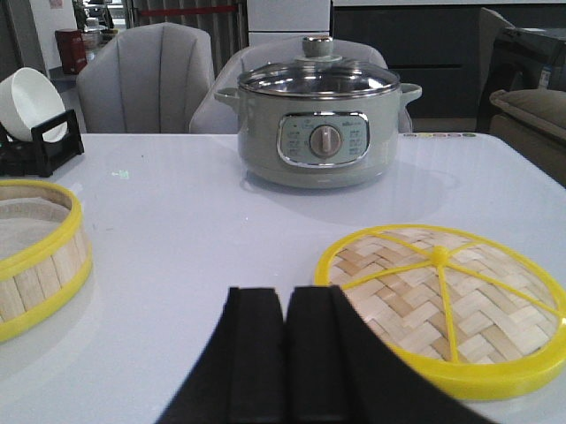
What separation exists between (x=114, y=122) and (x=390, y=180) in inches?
45.54

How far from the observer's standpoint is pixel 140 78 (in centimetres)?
148.5

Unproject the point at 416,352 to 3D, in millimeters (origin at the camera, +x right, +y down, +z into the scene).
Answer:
(99, 109, 317)

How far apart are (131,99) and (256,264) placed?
1225 millimetres

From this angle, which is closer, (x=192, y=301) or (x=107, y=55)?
(x=192, y=301)

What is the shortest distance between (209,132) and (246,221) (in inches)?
17.35

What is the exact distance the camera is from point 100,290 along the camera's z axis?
1.397 feet

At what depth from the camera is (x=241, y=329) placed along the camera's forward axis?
0.096 m

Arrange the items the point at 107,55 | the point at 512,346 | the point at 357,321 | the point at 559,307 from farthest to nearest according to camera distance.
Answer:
the point at 107,55 → the point at 559,307 → the point at 512,346 → the point at 357,321

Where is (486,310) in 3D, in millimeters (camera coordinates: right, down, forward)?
(162, 85, 344)

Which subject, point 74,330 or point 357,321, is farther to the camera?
point 74,330

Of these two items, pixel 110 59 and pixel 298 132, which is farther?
pixel 110 59

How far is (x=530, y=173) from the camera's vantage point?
679mm

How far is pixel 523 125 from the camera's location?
1.437m

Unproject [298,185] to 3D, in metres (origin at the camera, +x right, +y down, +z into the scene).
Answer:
(0.026, -0.022, 0.605)

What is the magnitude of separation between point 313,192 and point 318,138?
0.317 ft

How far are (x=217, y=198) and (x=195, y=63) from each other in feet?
2.973

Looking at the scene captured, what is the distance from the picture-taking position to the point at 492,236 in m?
0.510

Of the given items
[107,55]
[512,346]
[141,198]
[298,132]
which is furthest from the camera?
[107,55]

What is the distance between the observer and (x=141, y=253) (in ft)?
1.585

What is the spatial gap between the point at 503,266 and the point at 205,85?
1.136 meters

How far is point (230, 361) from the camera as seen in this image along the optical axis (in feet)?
0.281

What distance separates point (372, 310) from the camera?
352mm
